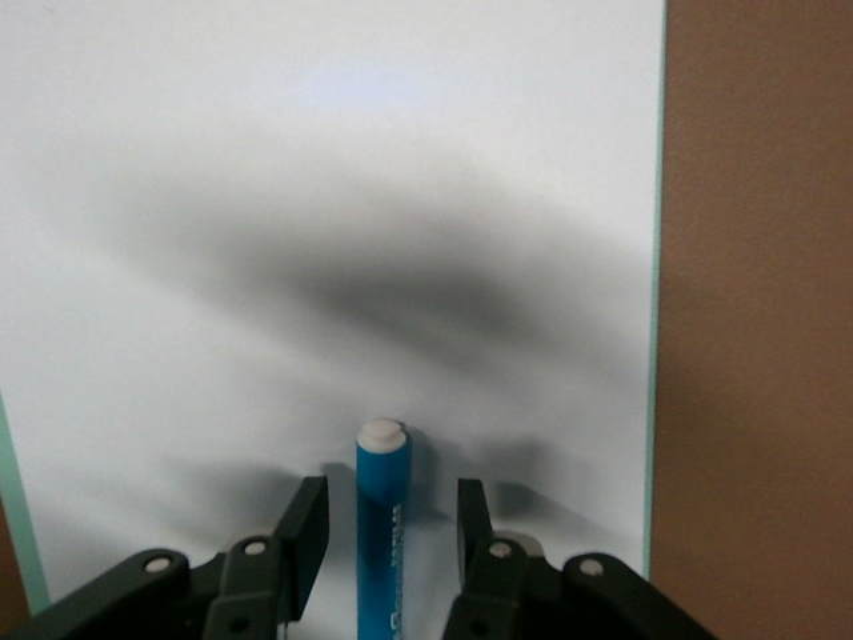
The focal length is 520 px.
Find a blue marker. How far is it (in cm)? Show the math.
Location: (383, 535)
Endpoints: (357, 530), (403, 530)
Size in the image = 403 − 357 = 46 px
Actual size ≈ 1.4 cm
Distance = focal length × actual size / size in the image = 520 × 1.4 / 46 = 15.8 cm
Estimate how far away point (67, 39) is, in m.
0.145
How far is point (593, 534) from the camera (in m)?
0.173
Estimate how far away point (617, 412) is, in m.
0.164
